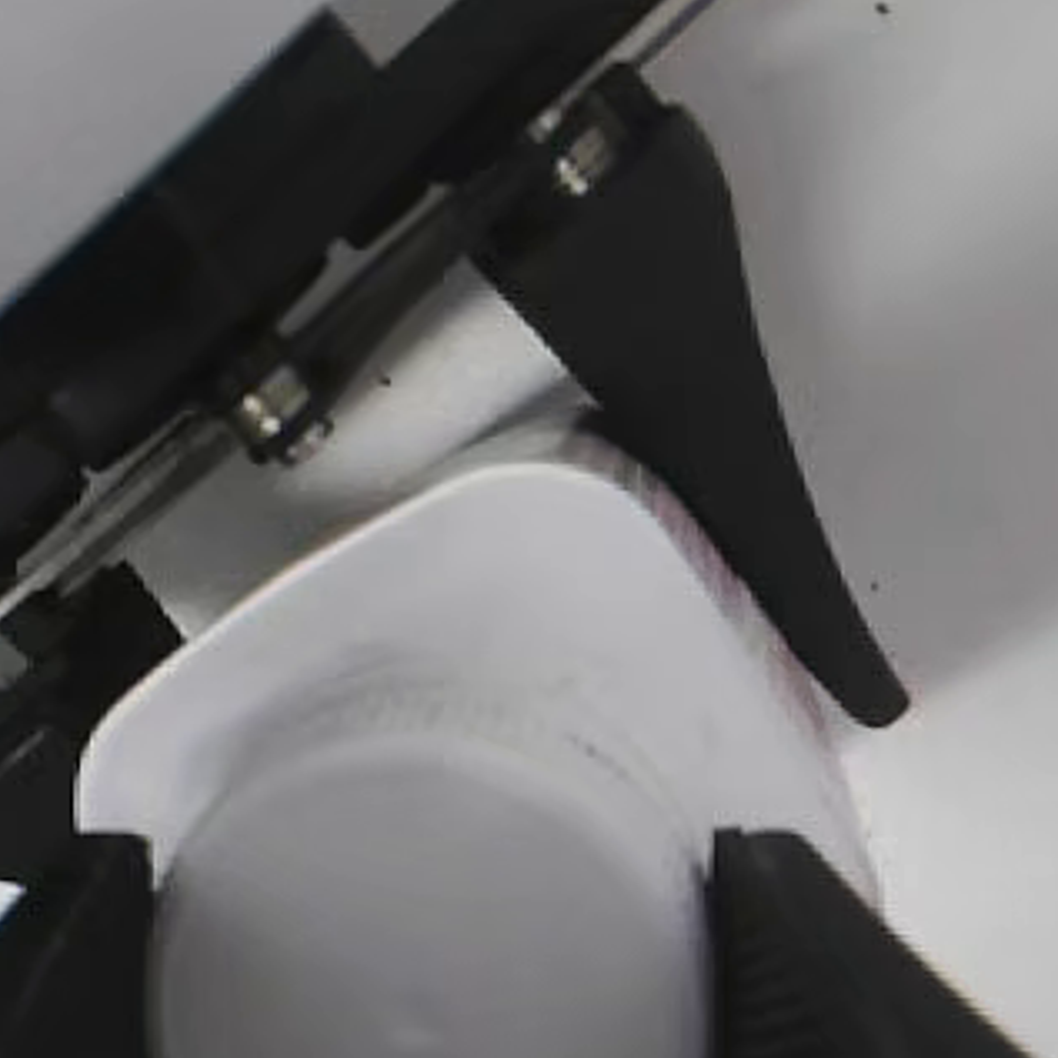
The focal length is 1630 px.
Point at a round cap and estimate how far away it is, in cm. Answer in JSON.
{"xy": [418, 1012], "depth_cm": 10.3}
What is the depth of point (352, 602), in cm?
12.8
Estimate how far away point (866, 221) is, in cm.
20.6
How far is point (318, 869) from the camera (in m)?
0.103
